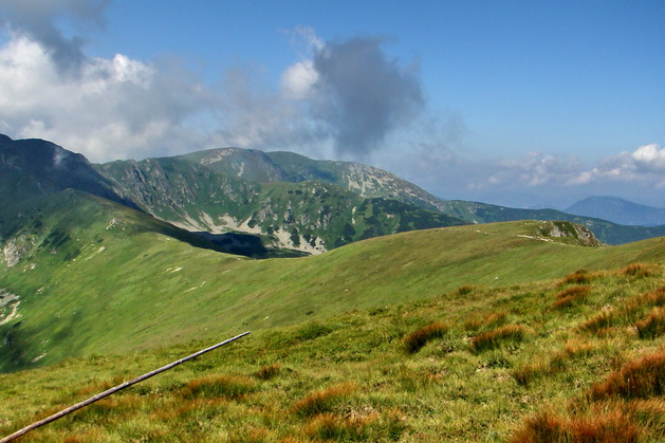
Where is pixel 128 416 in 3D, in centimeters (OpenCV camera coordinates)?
(-513, 494, 1036)

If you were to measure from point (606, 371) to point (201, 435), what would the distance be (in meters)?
8.66

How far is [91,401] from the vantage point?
35.1ft

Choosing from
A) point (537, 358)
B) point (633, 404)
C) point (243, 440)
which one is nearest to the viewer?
point (633, 404)

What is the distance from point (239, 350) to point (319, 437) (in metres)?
13.2

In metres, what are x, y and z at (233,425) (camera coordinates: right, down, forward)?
(-2.16, 4.47, 8.93)

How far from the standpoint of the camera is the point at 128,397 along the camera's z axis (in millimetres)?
12542

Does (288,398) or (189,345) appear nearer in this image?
(288,398)

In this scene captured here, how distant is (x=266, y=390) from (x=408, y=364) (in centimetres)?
427

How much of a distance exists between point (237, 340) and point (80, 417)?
1262 cm

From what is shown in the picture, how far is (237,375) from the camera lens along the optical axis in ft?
45.9

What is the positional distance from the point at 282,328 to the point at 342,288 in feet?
167

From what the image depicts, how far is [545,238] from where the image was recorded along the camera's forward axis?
76764mm

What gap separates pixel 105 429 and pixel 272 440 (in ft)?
14.5

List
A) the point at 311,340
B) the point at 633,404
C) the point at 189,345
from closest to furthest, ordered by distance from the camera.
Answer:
the point at 633,404, the point at 311,340, the point at 189,345

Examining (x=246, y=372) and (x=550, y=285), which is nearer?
(x=246, y=372)

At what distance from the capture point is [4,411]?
533 inches

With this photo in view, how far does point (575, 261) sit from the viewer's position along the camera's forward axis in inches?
2008

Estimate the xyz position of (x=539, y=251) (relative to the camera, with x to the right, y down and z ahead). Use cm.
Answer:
(2968, 464, 6139)

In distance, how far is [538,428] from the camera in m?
6.34

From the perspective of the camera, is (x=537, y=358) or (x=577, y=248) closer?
(x=537, y=358)

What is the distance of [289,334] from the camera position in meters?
21.0

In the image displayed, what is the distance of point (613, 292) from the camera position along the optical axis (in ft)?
52.0
